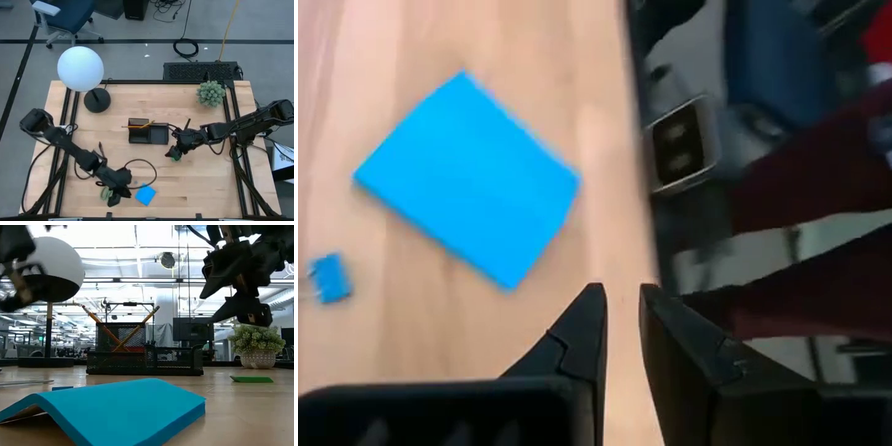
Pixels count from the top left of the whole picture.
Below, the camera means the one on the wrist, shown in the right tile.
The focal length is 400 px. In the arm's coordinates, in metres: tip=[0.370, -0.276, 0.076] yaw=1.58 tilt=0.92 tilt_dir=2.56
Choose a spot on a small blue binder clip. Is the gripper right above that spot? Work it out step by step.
Small blue binder clip: at (318, 284)
Going straight down, the gripper lands at: (502, 328)
Error right in the image ≈ -0.068 m
Error up in the image ≈ 0.010 m
Image right, in the arm's axes = (cos(yaw), sin(yaw)) = (cos(1.58), sin(1.58)) = (-0.009, 1.000)
Image up, in the arm's axes = (-sin(yaw), cos(yaw)) = (-1.000, -0.009)
Move = error right * image right + error up * image up = -0.068 * (-0.009, 1.000) + 0.010 * (-1.000, -0.009) = (-0.009, -0.068) m
New position = tip + move = (0.370, -0.276) + (-0.009, -0.068) = (0.361, -0.344) m
Distance to move = sqrt((-0.009)^2 + (-0.068)^2) = 0.069 m
Lined up (within 0.02 m)? 0.069 >= 0.02, so no
